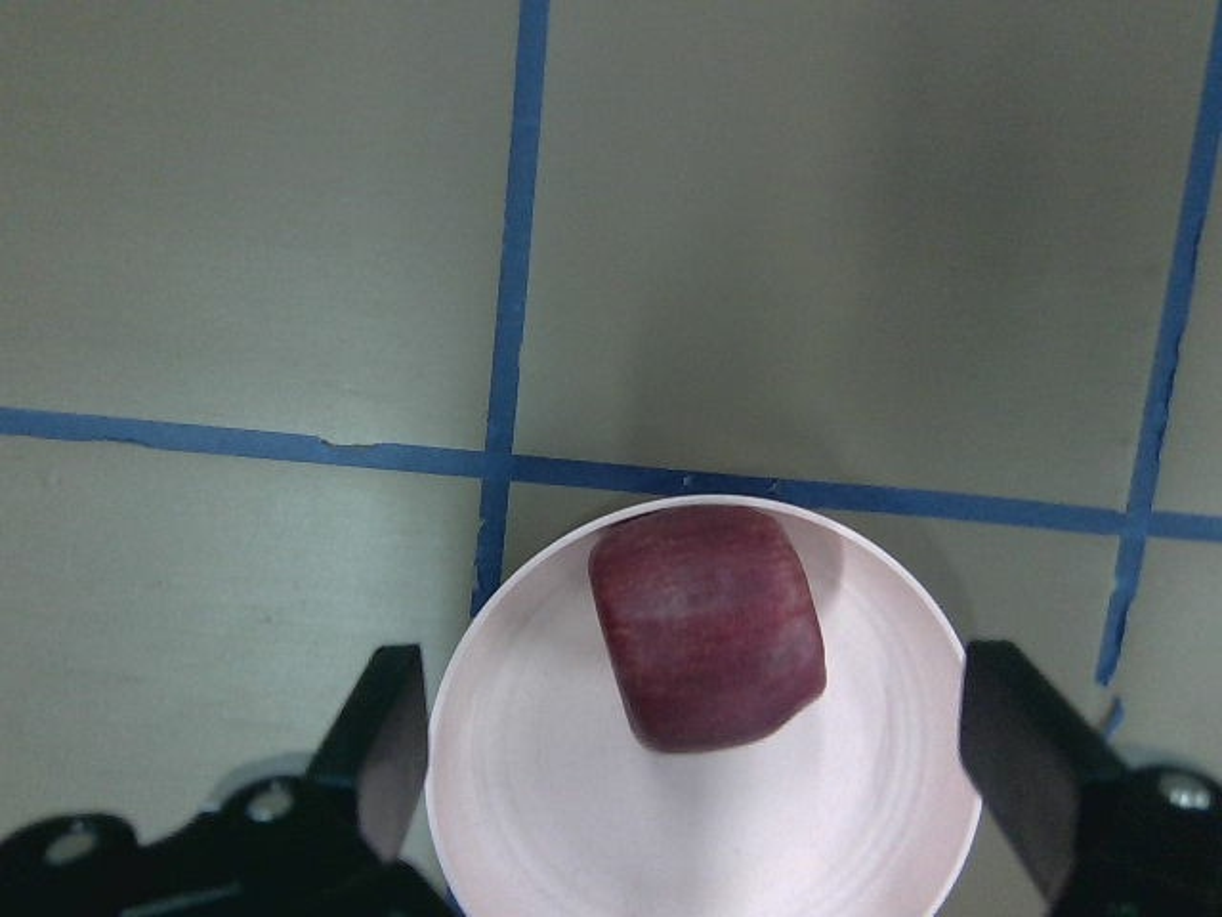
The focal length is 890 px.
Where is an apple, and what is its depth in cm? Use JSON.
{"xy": [701, 591], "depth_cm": 25.7}
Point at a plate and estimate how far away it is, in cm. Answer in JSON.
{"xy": [842, 816], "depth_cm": 34.1}
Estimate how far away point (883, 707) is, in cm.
33.4
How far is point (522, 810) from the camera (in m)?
0.333
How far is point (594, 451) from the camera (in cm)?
32.3
